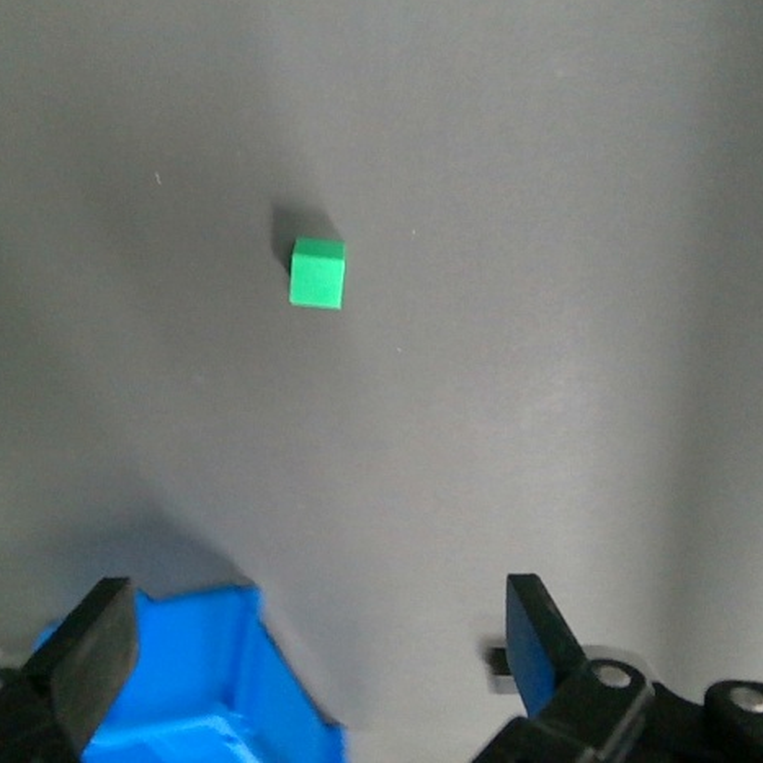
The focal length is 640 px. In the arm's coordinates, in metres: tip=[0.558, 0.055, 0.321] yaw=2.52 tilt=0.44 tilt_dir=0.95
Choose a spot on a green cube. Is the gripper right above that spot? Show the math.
Green cube: pixel (319, 260)
Spot straight below the gripper: (343, 231)
Offset right in the image ≈ -0.016 m
Offset up in the image ≈ -0.010 m
Image right, in the arm's axes = (cos(yaw), sin(yaw)) = (cos(2.52), sin(2.52)) = (-0.813, 0.582)
Image up, in the arm's axes = (-sin(yaw), cos(yaw)) = (-0.582, -0.813)
Move = offset right × image right + offset up × image up = -0.016 × (-0.813, 0.582) + (-0.010) × (-0.582, -0.813) = (0.019, -0.001) m
New position = tip + move = (0.558, 0.055) + (0.019, -0.001) = (0.577, 0.054) m
Length of the move = √(0.019² + (-0.001)²) = 0.019 m
Lined up (within 0.02 m)? 0.019 < 0.02, so yes
